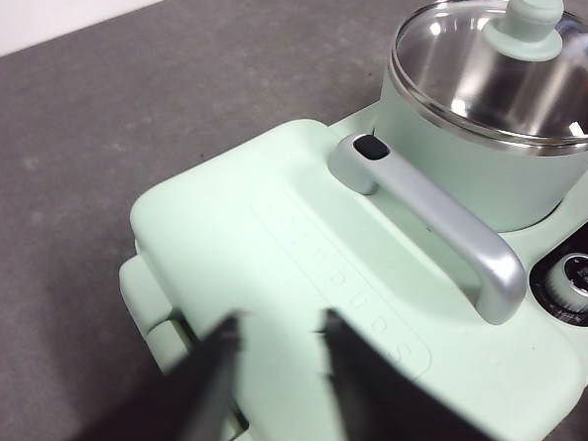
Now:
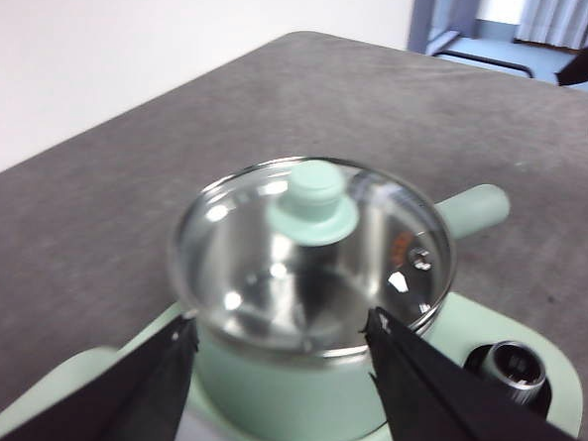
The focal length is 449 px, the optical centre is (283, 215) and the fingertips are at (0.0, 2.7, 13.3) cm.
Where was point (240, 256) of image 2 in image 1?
[435, 77]
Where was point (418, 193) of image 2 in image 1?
out of view
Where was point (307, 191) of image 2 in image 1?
[530, 9]
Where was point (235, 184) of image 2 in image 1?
[456, 9]
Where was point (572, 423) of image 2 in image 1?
out of view
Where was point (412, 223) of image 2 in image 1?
out of view
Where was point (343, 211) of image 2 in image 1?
[551, 39]
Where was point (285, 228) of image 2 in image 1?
[497, 42]
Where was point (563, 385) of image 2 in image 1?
out of view
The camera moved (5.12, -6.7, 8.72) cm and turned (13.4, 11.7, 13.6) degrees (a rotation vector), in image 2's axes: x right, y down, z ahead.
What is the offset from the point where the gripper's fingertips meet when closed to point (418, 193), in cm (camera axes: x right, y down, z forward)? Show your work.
In image 1: out of view, so can't triangulate
Estimated depth ≈ 27.9 cm
Right of the camera = (x - centre x) * depth / focal length = (418 - 283) * 27.9 / 449 = 8.4 cm
Down from the camera = (y - centre y) * depth / focal length = (193 - 215) * 27.9 / 449 = -1.4 cm
From the fingertips = (right, down, depth) - fingertips = (8.4, -1.4, 27.9) - (0.0, 2.7, 13.3) = (8.4, -4.1, 14.6) cm
Between the fingers? no
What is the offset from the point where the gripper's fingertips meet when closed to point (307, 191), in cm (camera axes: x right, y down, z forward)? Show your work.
In image 1: (530, 9)
Lens distortion: small
Corrected for the turn = (530, 9) rotated by (-13.4, -11.7, -13.6) degrees = (373, 101)
Shift in y = 101 - 191 = -90 px
Pixels from centre = 101 - 215 = -114 px
Depth = (focal length * move down - pixels from centre * move ahead) / shift = (449 * (-6.7) - (-114) * 8.72) / (-90) = (-3008.3 - (-994.08)) / (-90) = -2014.22 / (-90) = 22.4 cm
Right of the camera = (x - centre x) * depth / focal length = (307 - 283) * 22.4 / 449 = 1.2 cm
Down from the camera = (y - centre y) * depth / focal length = (191 - 215) * 22.4 / 449 = -1.2 cm
From the fingertips = (right, down, depth) - fingertips = (1.2, -1.2, 22.4) - (0.0, 2.7, 13.3) = (1.2, -3.9, 9.1) cm
Between the fingers? no
